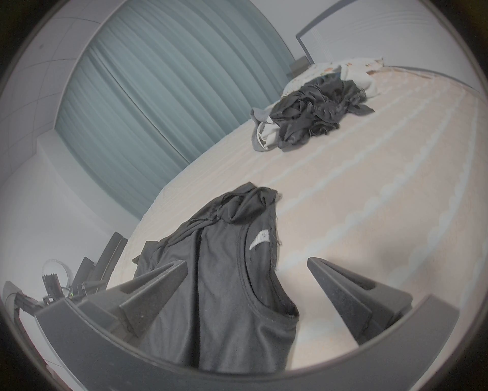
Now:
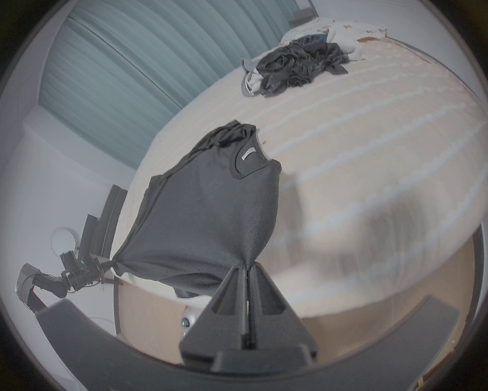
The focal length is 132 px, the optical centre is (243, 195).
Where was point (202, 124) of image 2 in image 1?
[207, 183]
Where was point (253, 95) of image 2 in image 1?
[267, 149]
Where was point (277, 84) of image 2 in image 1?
[299, 134]
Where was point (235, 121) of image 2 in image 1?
[249, 184]
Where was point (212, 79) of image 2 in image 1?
[219, 136]
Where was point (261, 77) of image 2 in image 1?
[276, 127]
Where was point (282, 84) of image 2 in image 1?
[304, 133]
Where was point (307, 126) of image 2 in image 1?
[364, 191]
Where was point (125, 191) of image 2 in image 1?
[125, 241]
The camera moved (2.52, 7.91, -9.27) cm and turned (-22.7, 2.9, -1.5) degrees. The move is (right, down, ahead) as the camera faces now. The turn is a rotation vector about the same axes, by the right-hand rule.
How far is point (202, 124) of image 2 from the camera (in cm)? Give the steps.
Match in image 1: (207, 183)
Lens distortion: too large to triangulate
Estimated depth ≈ 51.0 cm
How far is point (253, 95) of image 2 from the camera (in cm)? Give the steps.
Match in image 1: (267, 149)
Lens distortion: too large to triangulate
Estimated depth ≈ 37.8 cm
